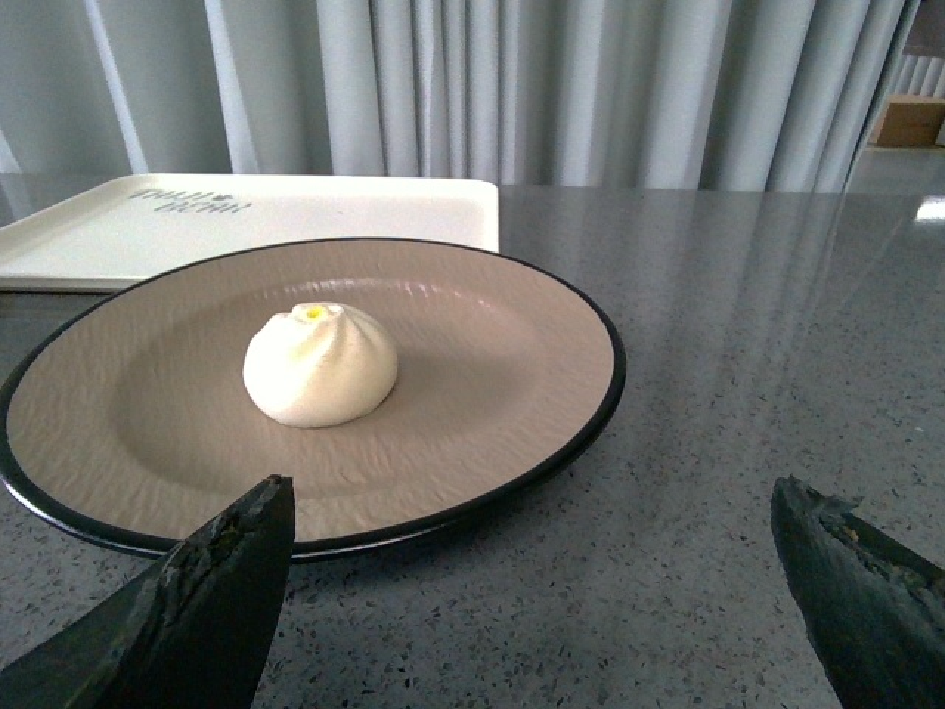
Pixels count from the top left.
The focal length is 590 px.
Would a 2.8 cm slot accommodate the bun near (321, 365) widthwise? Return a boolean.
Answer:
false
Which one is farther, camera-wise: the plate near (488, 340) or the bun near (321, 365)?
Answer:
the plate
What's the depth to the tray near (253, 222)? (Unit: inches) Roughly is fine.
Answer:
21 in
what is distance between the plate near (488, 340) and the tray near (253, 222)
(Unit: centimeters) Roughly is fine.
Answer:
34 cm
